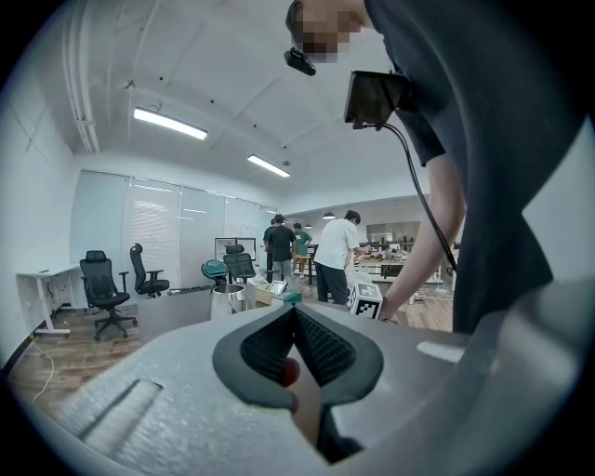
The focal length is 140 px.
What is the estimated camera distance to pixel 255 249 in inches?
107.49

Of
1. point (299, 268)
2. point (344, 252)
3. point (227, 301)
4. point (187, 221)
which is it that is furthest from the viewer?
point (299, 268)

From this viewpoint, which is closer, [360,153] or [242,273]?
[242,273]

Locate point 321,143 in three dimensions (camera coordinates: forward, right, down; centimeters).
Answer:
(333.1, 72.9, -248.3)

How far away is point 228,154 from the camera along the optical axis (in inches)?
134.24

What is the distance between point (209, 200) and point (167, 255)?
1574mm

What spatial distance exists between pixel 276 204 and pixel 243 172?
164.5cm

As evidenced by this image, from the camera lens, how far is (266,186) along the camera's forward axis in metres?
4.619

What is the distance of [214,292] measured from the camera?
0.368 metres

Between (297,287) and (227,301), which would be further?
(297,287)

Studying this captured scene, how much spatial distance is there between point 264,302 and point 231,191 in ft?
11.721

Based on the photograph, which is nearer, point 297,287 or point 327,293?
point 327,293

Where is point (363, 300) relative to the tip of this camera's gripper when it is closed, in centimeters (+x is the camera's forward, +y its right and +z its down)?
(18.1, 15.2, 9.7)

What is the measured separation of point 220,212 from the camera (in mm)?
3311

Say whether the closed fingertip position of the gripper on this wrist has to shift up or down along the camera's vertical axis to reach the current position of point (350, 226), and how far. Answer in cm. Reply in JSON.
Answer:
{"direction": "up", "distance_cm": 16.8}

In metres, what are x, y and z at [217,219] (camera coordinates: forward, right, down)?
(3.229, -1.909, -0.406)

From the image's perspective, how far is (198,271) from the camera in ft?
9.135

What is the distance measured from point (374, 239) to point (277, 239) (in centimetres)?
425.4

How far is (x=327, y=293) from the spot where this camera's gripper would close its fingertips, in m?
1.773

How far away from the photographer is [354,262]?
7.103 feet

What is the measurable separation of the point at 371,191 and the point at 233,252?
3606mm

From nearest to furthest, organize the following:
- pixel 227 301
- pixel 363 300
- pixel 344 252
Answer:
pixel 363 300 < pixel 227 301 < pixel 344 252

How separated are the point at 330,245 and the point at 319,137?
311.1 centimetres

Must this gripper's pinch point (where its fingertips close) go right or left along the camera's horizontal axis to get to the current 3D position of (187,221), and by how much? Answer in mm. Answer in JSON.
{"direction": "left", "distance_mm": 2336}

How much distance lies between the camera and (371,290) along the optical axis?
319 millimetres

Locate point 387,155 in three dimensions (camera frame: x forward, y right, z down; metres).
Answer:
(3.123, 2.550, -2.207)

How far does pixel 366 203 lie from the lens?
143.50 inches
